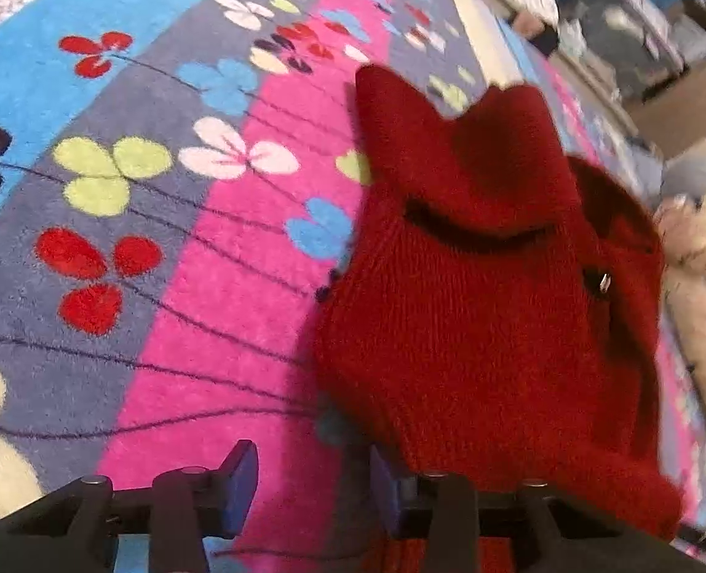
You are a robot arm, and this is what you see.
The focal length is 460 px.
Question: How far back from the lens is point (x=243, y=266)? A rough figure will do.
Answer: 24 cm.

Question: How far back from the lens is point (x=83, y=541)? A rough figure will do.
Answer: 6 cm.

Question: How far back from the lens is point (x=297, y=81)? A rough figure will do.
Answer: 38 cm.

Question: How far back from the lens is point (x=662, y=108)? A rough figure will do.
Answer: 191 cm.

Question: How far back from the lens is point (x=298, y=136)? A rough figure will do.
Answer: 33 cm.

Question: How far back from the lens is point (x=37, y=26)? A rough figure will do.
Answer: 23 cm.

